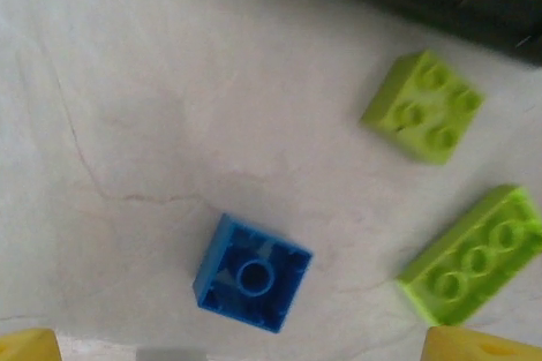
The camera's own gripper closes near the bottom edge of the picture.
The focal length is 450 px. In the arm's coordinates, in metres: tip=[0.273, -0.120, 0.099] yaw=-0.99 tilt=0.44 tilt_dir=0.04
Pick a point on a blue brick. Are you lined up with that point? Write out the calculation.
Blue brick: at (253, 273)
Where the gripper would land: (187, 255)
Error right in the picture ≈ 0.022 m
Error up in the picture ≈ -0.005 m
Picture right, in the arm's axes = (cos(yaw), sin(yaw)) = (cos(-0.99), sin(-0.99)) = (0.549, -0.836)
Picture up, in the arm's axes = (-sin(yaw), cos(yaw)) = (0.836, 0.549)
Move = error right × picture right + error up × picture up = 0.022 × (0.549, -0.836) + (-0.005) × (0.836, 0.549) = (0.008, -0.021) m
Target = tip + move = (0.273, -0.120) + (0.008, -0.021) = (0.281, -0.141) m
Distance to move = √(0.008² + (-0.021)²) = 0.022 m
Lined up (within 0.02 m)? 0.022 ≥ 0.02, so no
